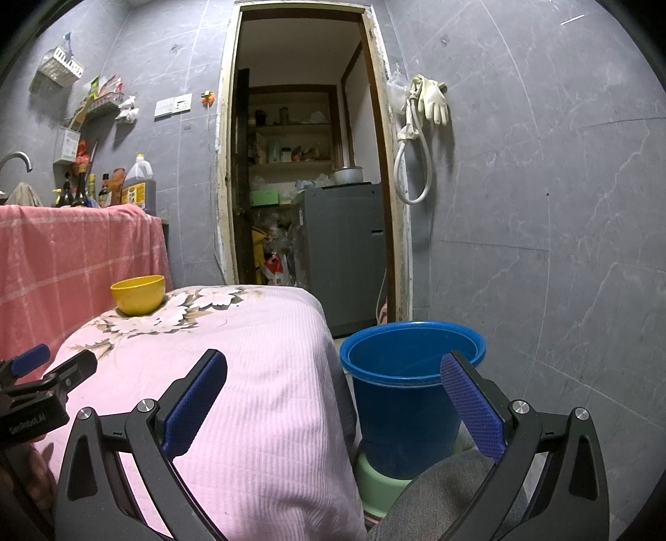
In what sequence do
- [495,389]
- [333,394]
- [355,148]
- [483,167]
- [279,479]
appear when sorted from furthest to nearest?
[355,148] → [483,167] → [333,394] → [279,479] → [495,389]

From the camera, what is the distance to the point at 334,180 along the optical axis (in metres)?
1.502

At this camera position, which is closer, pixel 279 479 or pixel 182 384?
pixel 182 384

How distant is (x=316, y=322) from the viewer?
364 millimetres

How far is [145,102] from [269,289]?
104.5 centimetres

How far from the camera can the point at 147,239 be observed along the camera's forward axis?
622 mm

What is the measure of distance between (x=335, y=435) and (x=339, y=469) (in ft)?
0.128

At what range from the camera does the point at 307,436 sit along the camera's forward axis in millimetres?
180

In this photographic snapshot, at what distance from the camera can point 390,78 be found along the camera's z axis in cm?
89.6

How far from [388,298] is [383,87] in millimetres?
1004

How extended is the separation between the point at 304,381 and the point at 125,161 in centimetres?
112.5

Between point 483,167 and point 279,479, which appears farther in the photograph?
point 483,167

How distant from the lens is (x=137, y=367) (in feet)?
0.706

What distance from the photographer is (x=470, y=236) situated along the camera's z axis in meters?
0.774

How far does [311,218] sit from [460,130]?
0.834 m

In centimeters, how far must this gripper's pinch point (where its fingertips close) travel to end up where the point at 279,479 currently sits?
11.1

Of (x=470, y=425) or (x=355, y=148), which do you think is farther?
(x=355, y=148)

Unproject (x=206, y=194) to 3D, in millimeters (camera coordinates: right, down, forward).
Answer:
(-465, -311, 843)

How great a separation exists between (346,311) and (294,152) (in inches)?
59.41

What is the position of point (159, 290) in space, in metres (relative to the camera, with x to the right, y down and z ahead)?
(-0.362, 0.028, 0.454)

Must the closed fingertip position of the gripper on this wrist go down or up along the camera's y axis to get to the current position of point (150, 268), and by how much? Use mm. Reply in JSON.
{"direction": "up", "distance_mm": 65}

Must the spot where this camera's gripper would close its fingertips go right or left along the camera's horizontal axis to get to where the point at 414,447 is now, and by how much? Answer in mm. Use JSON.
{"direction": "right", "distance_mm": 143}

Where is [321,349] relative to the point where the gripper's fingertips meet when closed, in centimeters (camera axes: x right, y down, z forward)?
(-1.3, 5.2, 17.5)

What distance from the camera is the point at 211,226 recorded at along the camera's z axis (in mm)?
868

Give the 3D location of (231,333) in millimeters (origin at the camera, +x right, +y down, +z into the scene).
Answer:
(-130, 73, 314)

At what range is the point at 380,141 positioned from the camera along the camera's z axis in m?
1.035

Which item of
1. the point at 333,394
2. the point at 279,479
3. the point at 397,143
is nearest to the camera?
the point at 279,479
